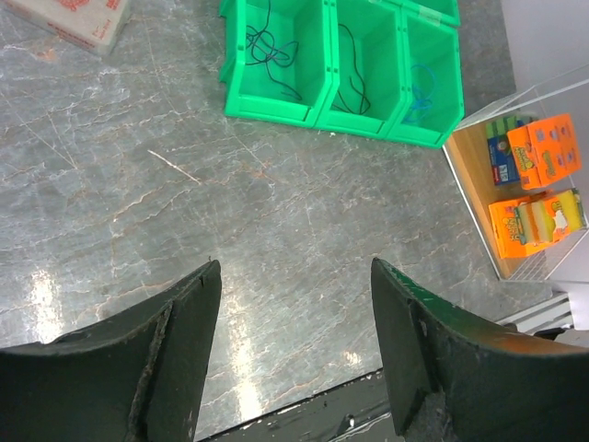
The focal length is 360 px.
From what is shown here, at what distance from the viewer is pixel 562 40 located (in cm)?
70.7

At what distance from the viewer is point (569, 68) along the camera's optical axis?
0.700 meters

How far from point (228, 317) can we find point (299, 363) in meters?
0.116

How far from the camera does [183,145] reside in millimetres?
428

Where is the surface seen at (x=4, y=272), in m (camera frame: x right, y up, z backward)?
(-0.280, -0.048, -0.338)

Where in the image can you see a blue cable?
(417, 91)

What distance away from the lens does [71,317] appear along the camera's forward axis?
0.359 metres

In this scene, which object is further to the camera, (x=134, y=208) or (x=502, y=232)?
(x=502, y=232)

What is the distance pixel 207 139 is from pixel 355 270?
273 mm

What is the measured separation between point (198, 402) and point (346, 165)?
45.6cm

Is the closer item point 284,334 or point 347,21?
point 284,334

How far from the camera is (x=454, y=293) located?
24.33 inches

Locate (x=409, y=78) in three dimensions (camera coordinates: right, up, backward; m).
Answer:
(0.152, 0.200, -0.503)

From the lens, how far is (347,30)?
0.543 meters

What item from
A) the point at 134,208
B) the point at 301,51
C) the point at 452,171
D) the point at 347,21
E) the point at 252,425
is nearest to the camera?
the point at 134,208

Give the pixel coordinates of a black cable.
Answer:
[271, 51]

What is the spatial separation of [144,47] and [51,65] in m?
0.099

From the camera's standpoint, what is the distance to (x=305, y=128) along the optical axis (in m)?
0.510

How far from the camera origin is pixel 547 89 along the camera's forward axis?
730mm
